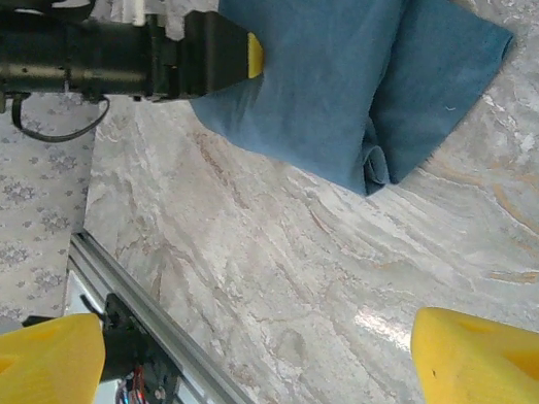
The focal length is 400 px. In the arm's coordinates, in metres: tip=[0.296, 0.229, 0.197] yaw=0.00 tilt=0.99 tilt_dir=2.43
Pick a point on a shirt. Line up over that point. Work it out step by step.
Shirt: pixel (334, 54)
Spot straight below the gripper: (515, 270)
Error right in the image ≈ -0.082 m
Error up in the image ≈ 0.140 m
Image right, in the arm's axes = (cos(yaw), sin(yaw)) = (cos(0.00), sin(0.00)) = (1.000, 0.000)
Image up, in the arm's axes = (-sin(yaw), cos(yaw)) = (0.000, 1.000)
Move = error right * image right + error up * image up = -0.082 * (1.000, 0.000) + 0.140 * (0.000, 1.000) = (-0.082, 0.140) m
Goal = tip + move = (0.296, 0.229) + (-0.082, 0.140) = (0.214, 0.369) m
Distance to move = sqrt((-0.082)^2 + 0.140^2) = 0.162 m
Lined up already (within 0.02 m)? 0.162 >= 0.02, so no
